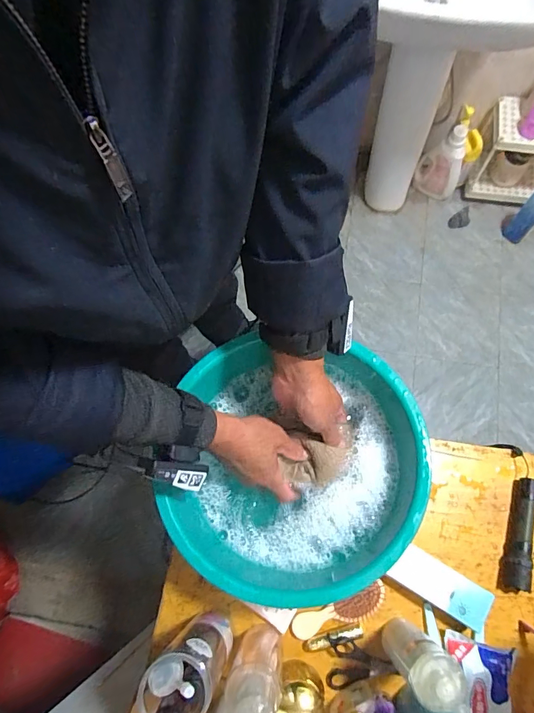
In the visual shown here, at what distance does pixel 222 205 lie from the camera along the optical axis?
12.74 inches

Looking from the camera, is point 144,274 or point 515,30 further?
point 515,30

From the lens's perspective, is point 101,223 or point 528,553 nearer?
point 101,223

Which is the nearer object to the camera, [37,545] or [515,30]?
[515,30]

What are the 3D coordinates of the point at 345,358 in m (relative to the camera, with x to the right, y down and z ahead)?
(0.115, 0.008, 0.584)

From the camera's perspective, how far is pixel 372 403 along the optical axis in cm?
56.4

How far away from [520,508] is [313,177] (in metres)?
0.538

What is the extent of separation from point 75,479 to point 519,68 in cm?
204.8

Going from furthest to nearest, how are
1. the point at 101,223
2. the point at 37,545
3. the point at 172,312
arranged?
the point at 37,545 > the point at 172,312 > the point at 101,223

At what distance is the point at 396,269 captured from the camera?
66.53 inches

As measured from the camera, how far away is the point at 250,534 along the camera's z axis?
526mm

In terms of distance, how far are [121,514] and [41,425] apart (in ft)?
4.089

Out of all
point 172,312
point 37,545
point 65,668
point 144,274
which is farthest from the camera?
point 65,668

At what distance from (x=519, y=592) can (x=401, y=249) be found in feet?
4.710

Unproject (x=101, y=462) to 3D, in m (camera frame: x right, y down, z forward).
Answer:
(-0.586, 0.389, 1.438)

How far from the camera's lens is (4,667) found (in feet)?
4.724

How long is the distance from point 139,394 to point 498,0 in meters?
1.383

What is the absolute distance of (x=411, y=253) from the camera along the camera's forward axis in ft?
5.625

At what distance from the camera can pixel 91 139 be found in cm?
21.0

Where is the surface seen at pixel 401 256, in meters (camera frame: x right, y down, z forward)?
(0.563, -0.397, 1.706)

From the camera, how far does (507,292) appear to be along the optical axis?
5.424ft

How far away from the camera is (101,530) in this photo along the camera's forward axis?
1355mm

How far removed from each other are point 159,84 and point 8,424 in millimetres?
255
